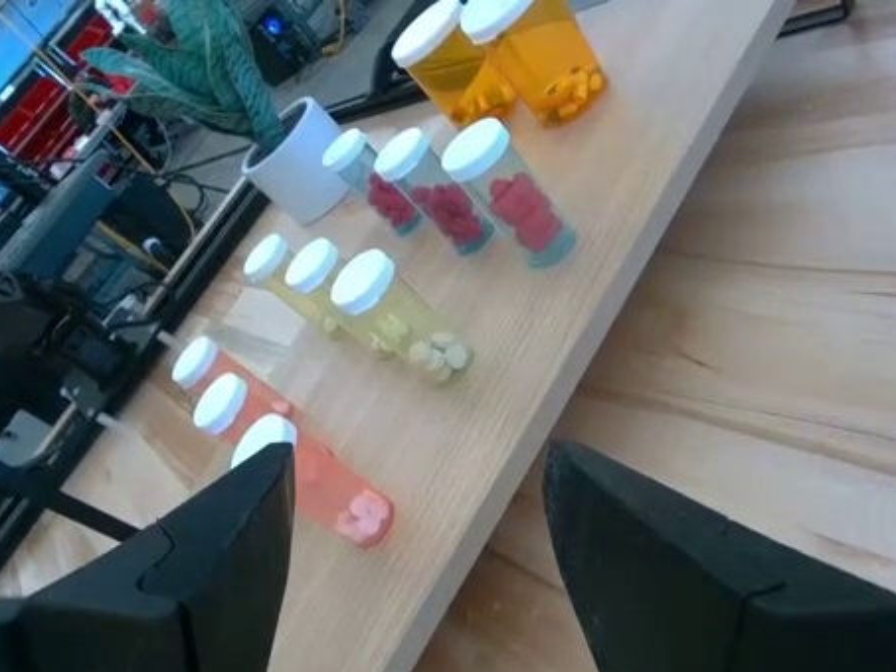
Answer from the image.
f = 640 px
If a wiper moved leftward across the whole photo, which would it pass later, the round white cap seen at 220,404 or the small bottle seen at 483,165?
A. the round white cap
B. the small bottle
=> A
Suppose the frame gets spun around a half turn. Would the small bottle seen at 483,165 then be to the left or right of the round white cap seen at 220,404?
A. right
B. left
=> B
